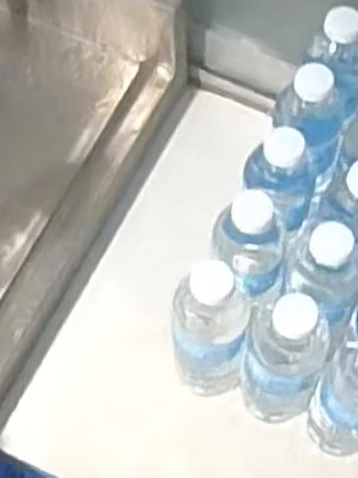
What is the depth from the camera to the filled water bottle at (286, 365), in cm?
69.1
